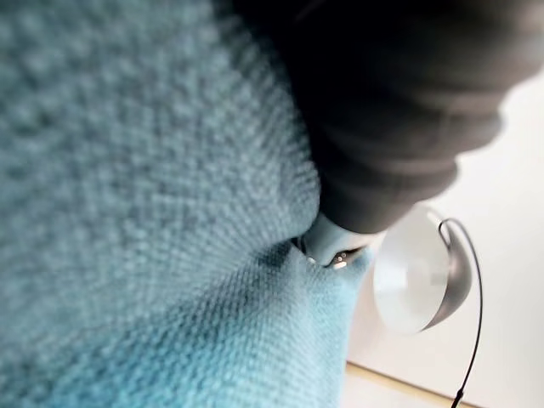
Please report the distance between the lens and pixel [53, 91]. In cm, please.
3.9
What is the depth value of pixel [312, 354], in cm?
8.9
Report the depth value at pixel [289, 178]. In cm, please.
7.0
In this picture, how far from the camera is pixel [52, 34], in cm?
3.6
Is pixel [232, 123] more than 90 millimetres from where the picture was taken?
Nope
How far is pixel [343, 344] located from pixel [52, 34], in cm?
12.4
